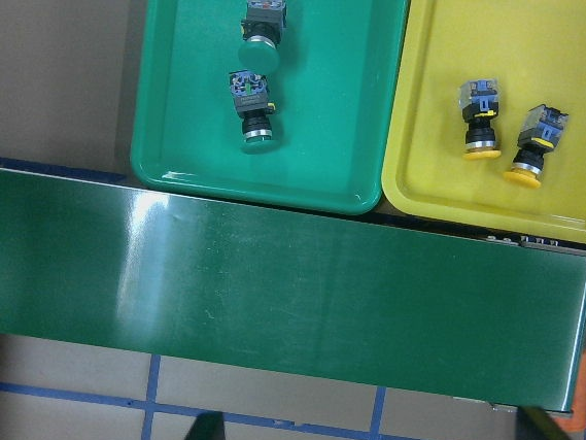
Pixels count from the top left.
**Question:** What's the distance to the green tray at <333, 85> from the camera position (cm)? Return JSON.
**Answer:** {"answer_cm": 49.9}

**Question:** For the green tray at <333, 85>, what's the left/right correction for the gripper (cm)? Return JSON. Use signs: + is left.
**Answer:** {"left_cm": 1.2}

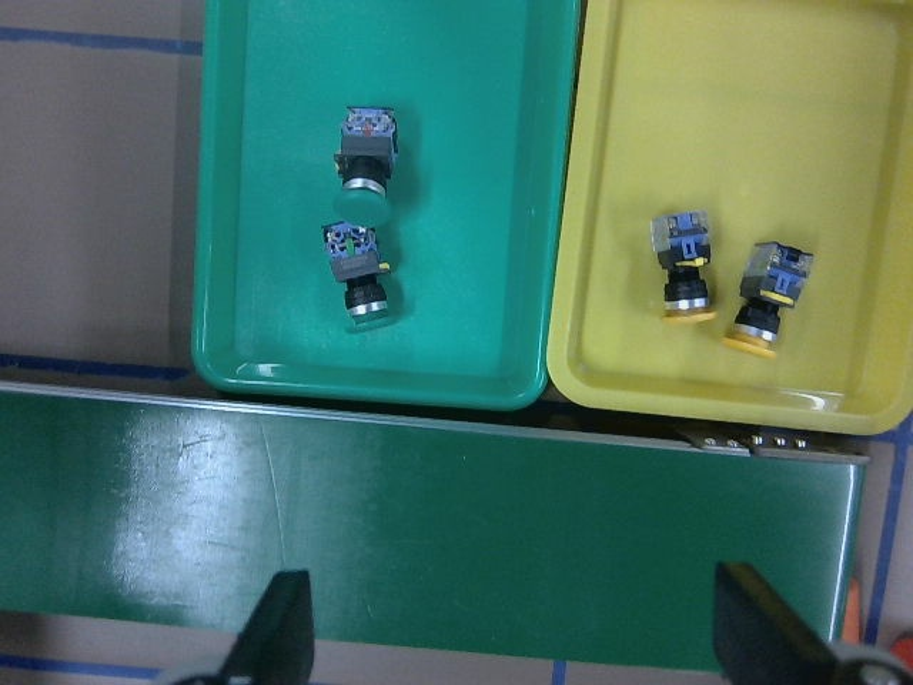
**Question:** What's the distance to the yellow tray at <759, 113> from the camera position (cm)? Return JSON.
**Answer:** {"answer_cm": 47.5}

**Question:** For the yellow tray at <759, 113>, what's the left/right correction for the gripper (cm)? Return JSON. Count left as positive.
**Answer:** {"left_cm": -20.2}

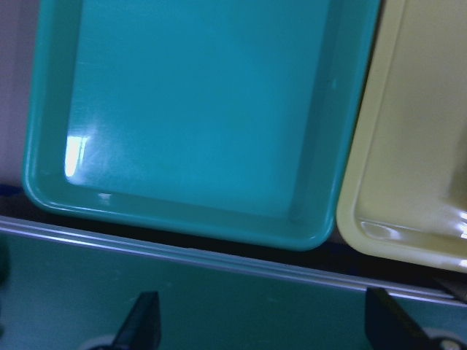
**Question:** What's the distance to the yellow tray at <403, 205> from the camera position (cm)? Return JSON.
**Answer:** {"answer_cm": 30.7}

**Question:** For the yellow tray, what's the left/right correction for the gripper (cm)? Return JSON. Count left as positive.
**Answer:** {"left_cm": -14.0}

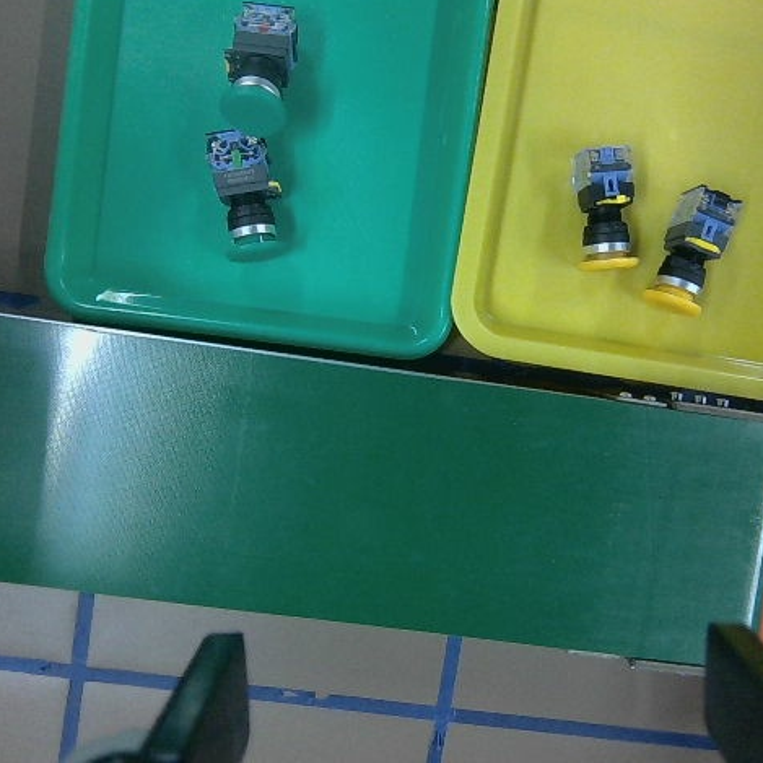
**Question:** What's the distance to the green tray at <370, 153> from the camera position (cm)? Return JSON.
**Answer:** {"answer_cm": 49.5}

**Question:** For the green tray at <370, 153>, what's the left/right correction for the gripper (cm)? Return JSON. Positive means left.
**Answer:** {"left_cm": 4.2}

